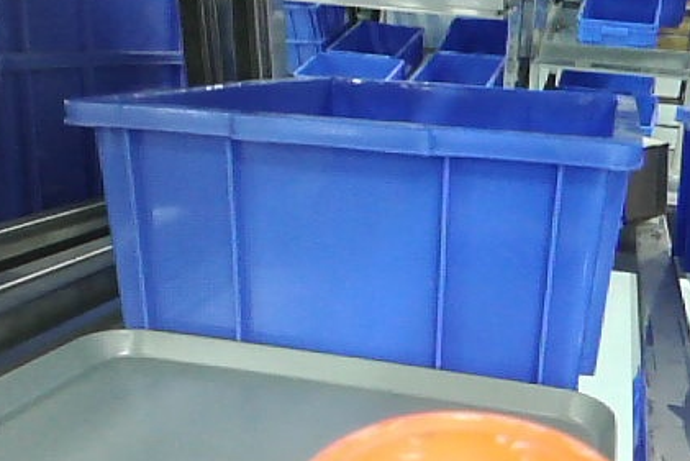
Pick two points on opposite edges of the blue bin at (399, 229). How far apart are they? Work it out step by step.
Actual span ≈ 33.6 cm
Opposite edges: (109, 212), (614, 242)
Span in the image = √((614 − 109)² + (242 − 212)²) = 506 px
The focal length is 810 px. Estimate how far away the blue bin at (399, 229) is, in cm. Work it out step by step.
Depth = focal length × actual span ÷ span in the image = 810 × 33.6 ÷ 506 = 53.8 cm
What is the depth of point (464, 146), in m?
0.471
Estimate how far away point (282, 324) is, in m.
0.554
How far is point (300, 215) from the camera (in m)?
0.521
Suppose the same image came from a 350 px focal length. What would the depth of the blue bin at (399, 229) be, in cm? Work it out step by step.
Depth = focal length × actual span ÷ span in the image = 350 × 33.6 ÷ 506 = 23.2 cm
